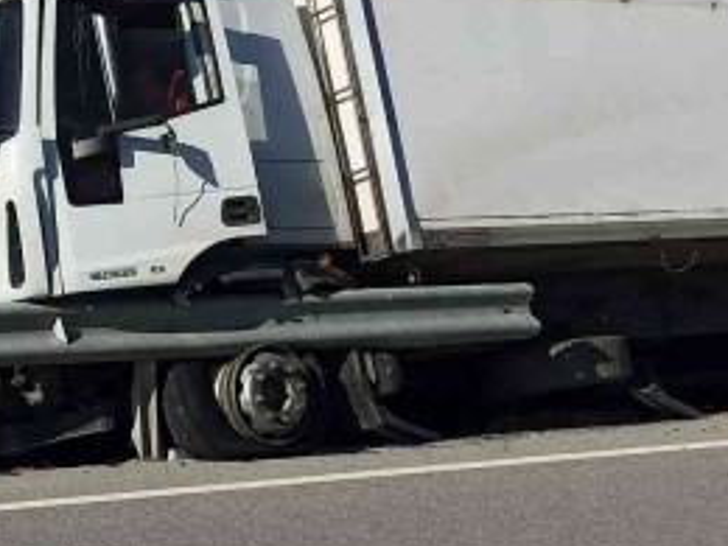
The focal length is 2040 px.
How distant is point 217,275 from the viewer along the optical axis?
9985 mm

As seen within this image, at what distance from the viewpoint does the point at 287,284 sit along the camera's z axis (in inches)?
404

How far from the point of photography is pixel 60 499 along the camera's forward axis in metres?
8.24

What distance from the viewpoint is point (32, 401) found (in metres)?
9.86

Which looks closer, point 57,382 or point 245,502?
point 245,502

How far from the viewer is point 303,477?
903 centimetres

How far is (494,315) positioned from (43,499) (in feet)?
11.6

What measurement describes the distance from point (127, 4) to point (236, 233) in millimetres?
1222

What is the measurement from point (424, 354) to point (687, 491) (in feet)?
8.70

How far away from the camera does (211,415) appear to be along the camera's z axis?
977cm

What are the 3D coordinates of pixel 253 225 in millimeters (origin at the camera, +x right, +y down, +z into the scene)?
(-533, -230, 9873)

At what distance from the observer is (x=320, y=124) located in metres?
10.7

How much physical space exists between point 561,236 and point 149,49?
272 centimetres

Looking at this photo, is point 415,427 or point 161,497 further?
point 415,427

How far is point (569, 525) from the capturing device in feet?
26.1

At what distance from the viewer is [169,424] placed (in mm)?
9788

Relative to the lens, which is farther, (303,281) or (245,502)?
(303,281)

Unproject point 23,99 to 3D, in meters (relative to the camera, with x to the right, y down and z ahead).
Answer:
(-1.58, -0.80, 9.49)

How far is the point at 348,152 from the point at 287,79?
0.51 meters

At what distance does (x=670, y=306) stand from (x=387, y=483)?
424 centimetres

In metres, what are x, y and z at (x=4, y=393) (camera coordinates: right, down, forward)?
(-1.72, 0.57, 9.81)
